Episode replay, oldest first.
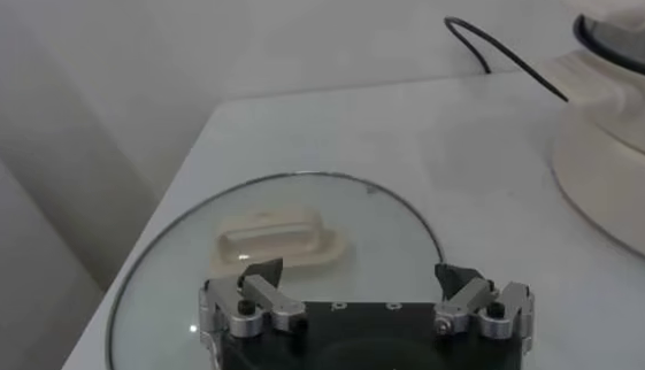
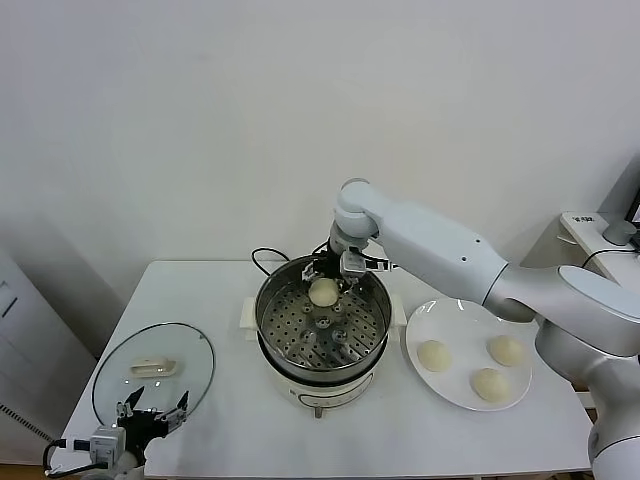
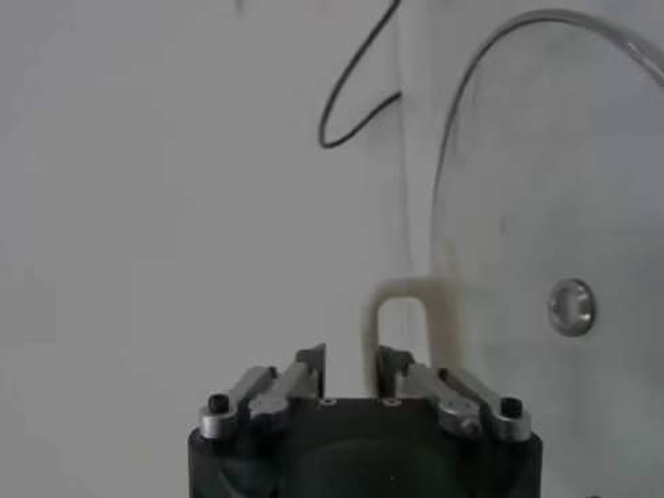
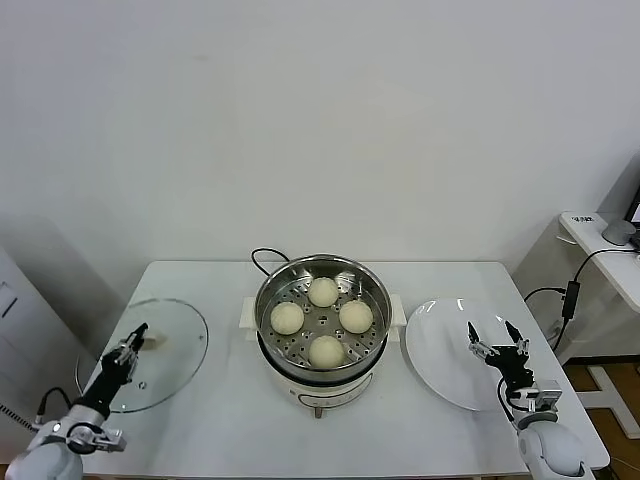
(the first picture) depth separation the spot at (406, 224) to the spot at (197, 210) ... 6 cm.
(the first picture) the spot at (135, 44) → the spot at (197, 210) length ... 33 cm.
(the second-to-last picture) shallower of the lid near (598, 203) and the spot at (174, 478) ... The lid near (598, 203).
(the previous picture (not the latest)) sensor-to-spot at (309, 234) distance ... 58 cm.
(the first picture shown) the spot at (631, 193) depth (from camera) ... 28 cm.
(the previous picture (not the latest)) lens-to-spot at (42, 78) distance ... 57 cm.
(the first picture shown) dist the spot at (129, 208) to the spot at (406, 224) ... 61 cm.
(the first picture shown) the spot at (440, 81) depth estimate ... 60 cm.
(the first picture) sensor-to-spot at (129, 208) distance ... 76 cm.
